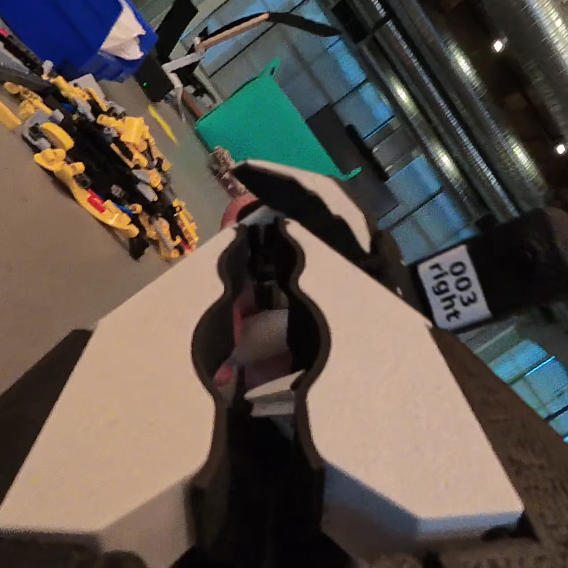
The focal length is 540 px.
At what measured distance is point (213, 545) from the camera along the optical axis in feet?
0.778

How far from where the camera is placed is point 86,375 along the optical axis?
0.278 feet

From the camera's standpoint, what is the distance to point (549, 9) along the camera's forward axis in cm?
340.5

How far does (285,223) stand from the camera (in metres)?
0.131

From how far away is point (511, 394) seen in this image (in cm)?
8.4
